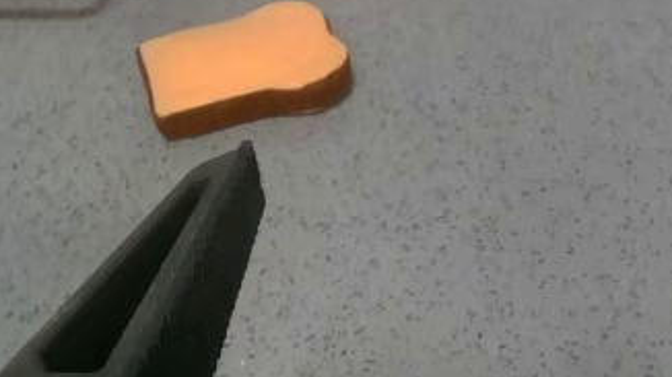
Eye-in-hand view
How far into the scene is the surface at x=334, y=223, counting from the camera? 13.5 inches.
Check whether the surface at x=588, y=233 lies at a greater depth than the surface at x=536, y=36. Nope.
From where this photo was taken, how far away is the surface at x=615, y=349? 10.8 inches.
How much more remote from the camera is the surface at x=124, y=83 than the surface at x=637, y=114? 2.8 inches.
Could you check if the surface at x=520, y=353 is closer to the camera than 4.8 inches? Nope.
